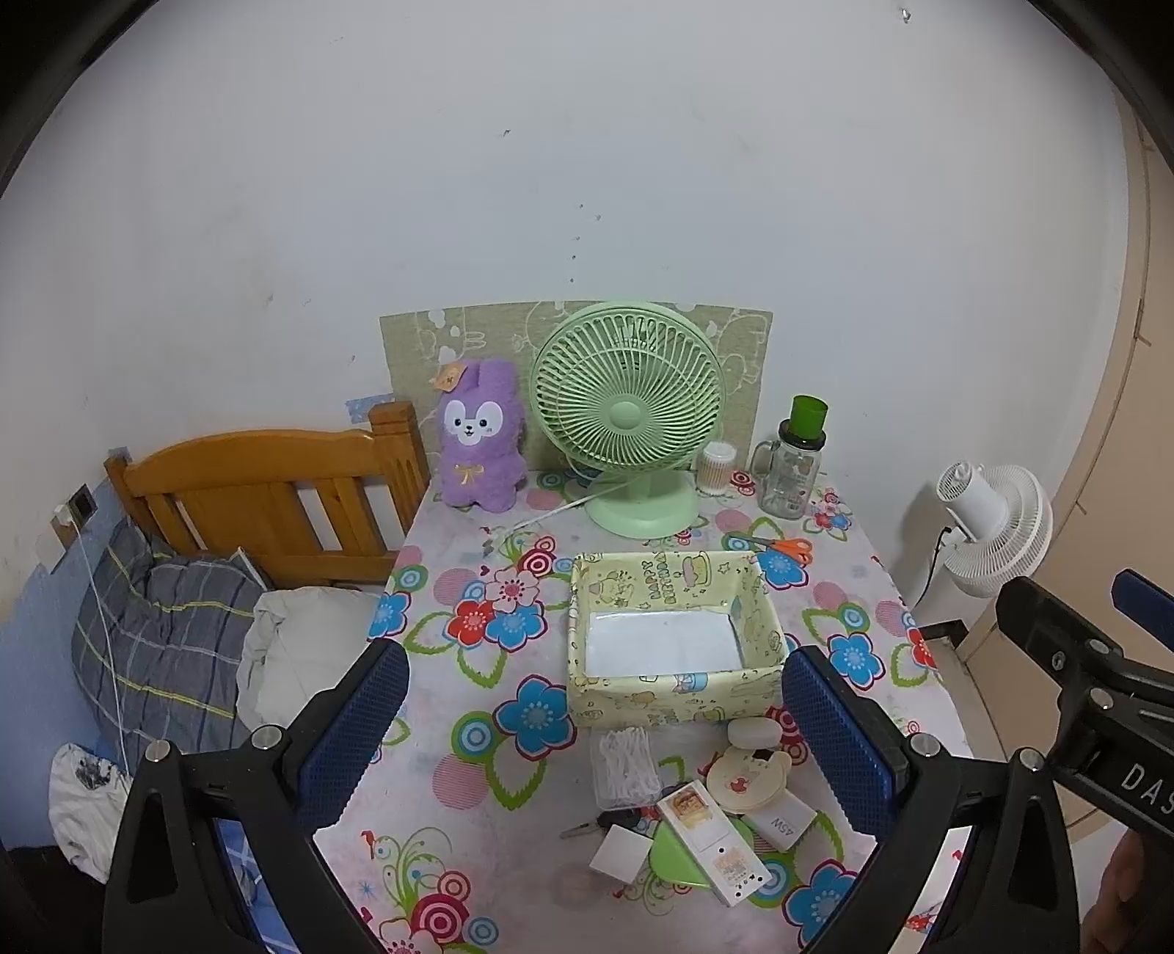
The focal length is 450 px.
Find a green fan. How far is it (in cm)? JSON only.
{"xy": [625, 382], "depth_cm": 44.3}
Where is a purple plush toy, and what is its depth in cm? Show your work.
Location: (483, 468)
Opposite edges: (480, 361), (484, 509)
Span in the image = √((484 - 480)² + (509 - 361)²) = 148 px
Real span ≈ 22.1 cm
Distance from the camera = focal length × real span / span in the image = 450 × 22.1 / 148 = 67.2 cm
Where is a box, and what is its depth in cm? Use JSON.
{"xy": [679, 594], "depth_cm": 49.4}
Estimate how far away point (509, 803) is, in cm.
34.9
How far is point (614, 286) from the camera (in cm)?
58.0
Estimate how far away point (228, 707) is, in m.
0.590
